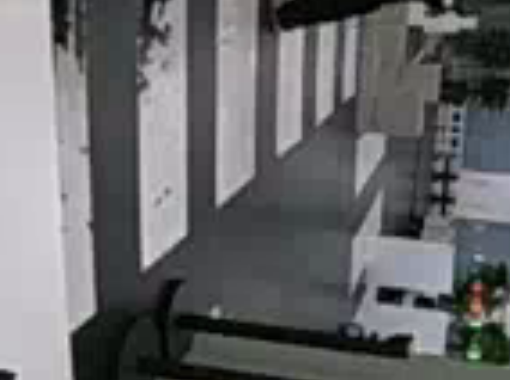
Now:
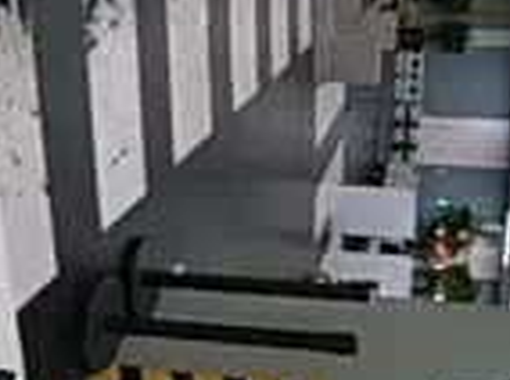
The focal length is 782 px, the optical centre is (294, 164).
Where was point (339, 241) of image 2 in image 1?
[374, 293]
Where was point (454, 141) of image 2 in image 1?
[494, 197]
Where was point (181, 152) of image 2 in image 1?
[223, 195]
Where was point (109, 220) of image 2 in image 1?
[149, 260]
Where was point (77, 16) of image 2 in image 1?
[130, 56]
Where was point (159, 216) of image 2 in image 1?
[198, 259]
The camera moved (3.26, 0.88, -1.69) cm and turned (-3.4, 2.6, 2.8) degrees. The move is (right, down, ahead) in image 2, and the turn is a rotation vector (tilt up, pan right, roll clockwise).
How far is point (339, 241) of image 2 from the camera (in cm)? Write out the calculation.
Match in image 1: (374, 293)
Lens distortion: small
With the camera's turn undone = (374, 293) rotated by (3.4, -2.6, -2.8) degrees = (343, 242)
Disparity in x = 343 − 339 = 4 px, too small to triangulate
Estimated depth ≈ 793.6 cm
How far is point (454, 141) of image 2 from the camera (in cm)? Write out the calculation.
Match in image 1: (494, 197)
Lens distortion: small
With the camera's turn undone = (494, 197) rotated by (3.4, -2.6, -2.8) degrees = (457, 142)
Disparity in x = 457 − 454 = 3 px, too small to triangulate
Estimated depth ≈ 1463.2 cm
